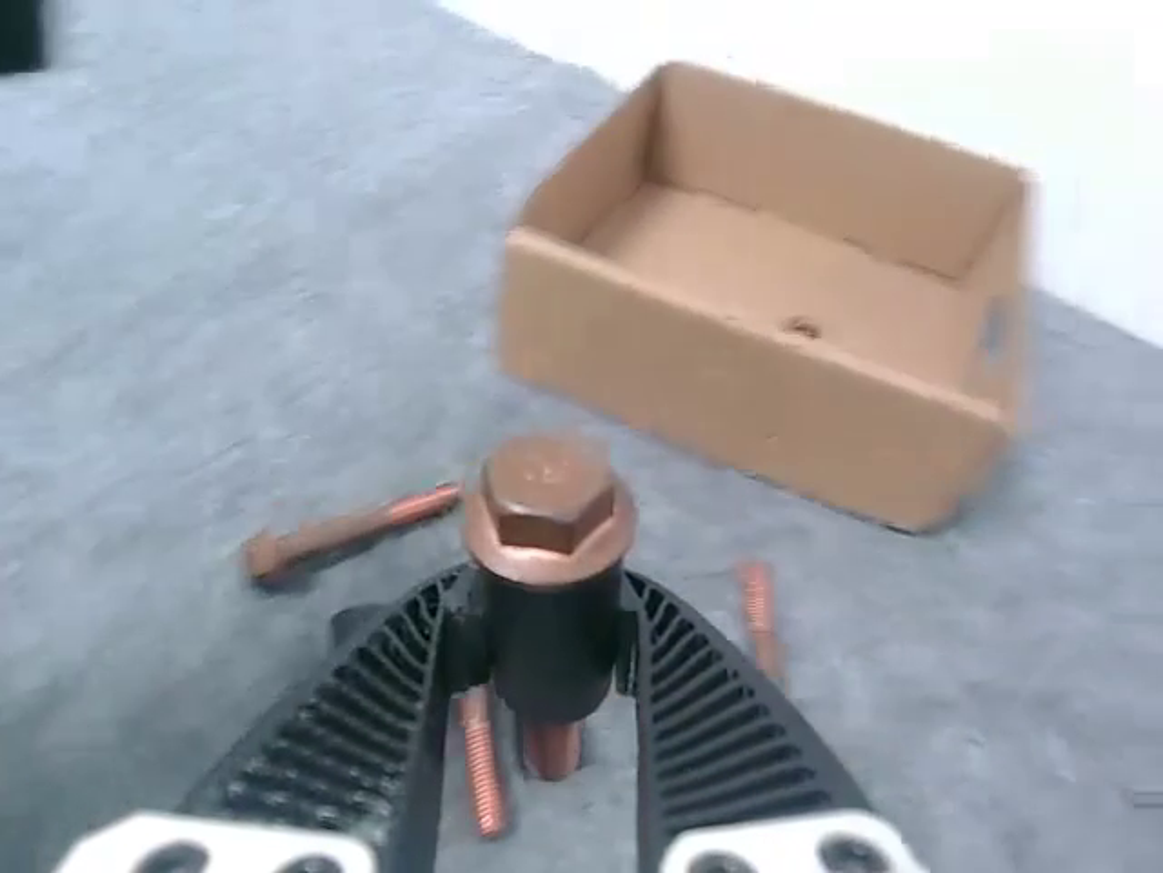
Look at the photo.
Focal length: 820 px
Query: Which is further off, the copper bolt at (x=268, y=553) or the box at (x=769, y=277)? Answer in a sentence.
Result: Out of the copper bolt at (x=268, y=553) and the box at (x=769, y=277), the one further from the camera is the box.
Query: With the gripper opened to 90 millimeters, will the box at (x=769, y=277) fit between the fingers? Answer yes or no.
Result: No
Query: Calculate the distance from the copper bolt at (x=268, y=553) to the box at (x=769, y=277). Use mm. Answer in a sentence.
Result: The straight-line distance between the copper bolt at (x=268, y=553) and the box at (x=769, y=277) is 274 millimeters.
